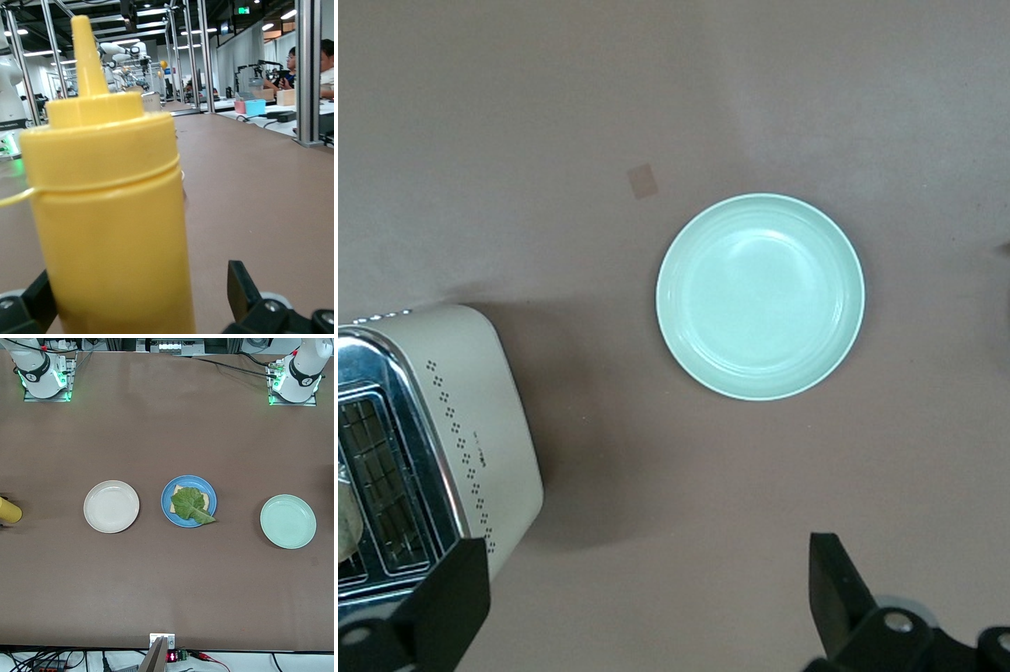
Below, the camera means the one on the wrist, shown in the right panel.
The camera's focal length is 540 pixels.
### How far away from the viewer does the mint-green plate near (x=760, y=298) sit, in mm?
535 mm

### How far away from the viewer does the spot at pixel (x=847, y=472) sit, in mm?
565 mm

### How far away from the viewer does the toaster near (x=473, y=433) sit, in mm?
454 mm

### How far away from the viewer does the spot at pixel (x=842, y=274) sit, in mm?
518 mm

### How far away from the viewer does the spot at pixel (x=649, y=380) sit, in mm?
566 mm

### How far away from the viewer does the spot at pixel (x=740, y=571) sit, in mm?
593 mm

